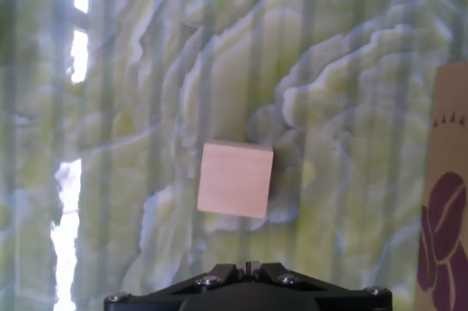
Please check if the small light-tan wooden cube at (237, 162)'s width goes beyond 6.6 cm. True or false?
false
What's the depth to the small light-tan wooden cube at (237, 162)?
29 cm
